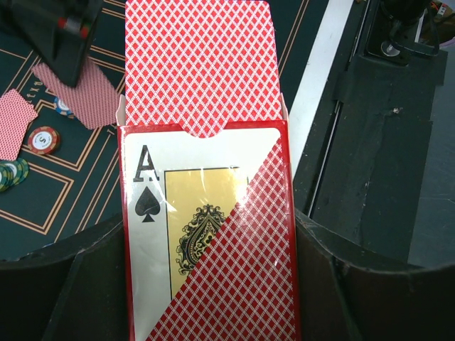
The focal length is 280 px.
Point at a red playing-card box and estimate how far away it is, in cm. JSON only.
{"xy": [201, 113], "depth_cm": 10.7}
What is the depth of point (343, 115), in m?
0.412
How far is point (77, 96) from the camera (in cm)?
28.6
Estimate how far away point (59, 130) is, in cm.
40.0
